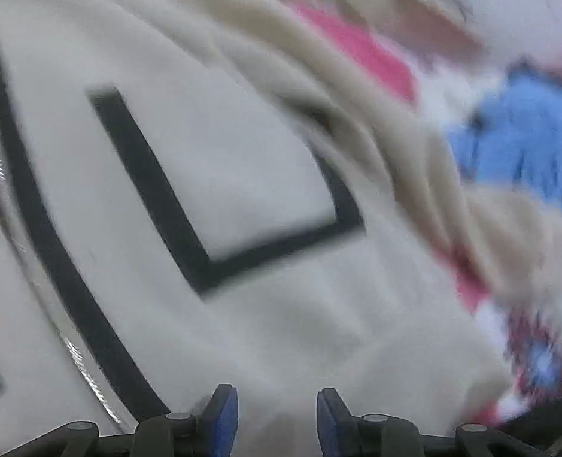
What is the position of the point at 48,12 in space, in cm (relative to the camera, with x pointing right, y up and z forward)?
(-11.4, 11.3, 18.6)

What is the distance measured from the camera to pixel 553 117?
1.271 feet

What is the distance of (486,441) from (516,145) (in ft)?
1.258

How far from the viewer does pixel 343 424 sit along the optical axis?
3.80 inches

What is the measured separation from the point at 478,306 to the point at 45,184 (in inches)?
12.17

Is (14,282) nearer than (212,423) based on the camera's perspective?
No

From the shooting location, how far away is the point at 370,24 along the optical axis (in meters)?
0.861

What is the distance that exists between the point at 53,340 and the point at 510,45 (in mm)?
1168

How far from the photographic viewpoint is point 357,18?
879 millimetres

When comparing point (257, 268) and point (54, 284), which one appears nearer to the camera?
point (54, 284)

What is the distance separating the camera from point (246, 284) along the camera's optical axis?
0.576 ft

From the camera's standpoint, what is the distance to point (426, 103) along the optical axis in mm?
451

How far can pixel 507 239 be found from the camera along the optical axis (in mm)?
322

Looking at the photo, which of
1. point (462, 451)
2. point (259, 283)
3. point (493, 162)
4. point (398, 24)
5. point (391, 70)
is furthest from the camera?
point (398, 24)

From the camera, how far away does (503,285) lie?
33.0 centimetres

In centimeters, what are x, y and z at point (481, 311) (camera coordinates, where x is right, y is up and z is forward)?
(15.9, -6.2, 32.6)

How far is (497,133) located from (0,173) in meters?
0.410

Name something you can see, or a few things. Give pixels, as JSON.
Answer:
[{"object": "long cream sleeve", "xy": [336, 78]}]
